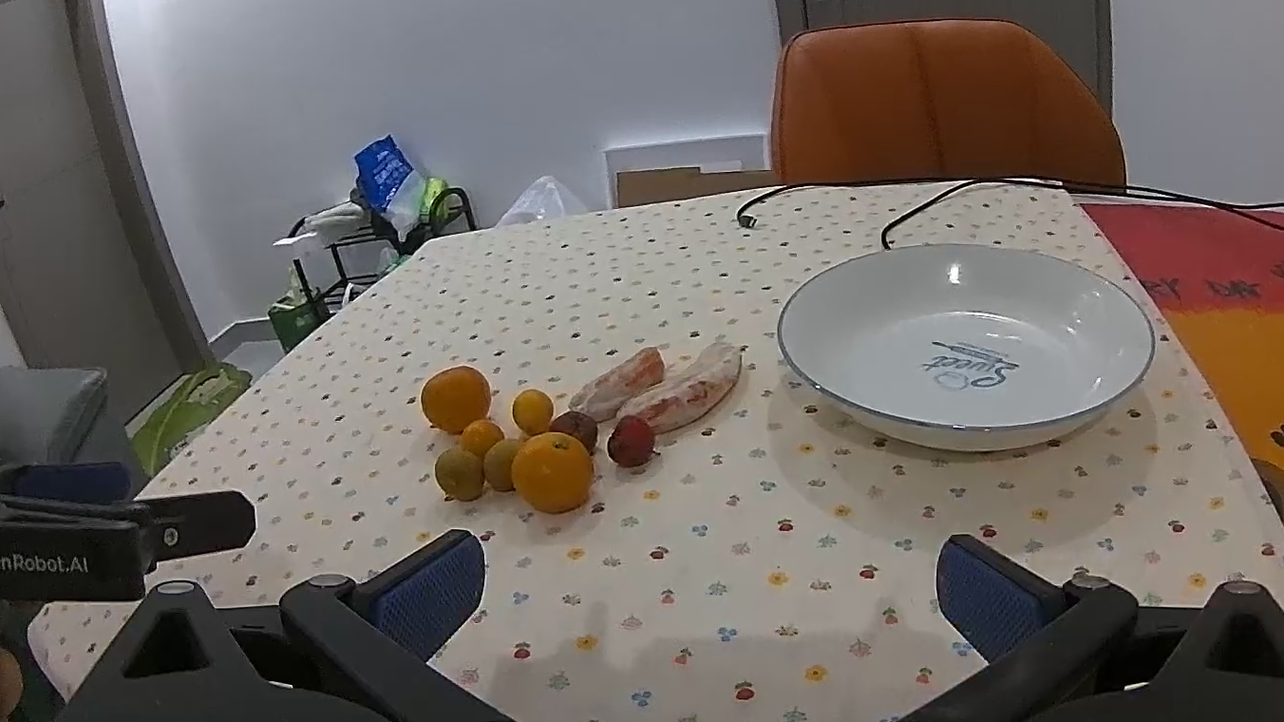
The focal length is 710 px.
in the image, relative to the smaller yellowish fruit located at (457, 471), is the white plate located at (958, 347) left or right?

right

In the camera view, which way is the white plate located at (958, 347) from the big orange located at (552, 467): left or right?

right

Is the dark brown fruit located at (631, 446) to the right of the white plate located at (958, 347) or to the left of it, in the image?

left

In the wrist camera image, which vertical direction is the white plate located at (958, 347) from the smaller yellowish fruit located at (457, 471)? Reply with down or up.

up

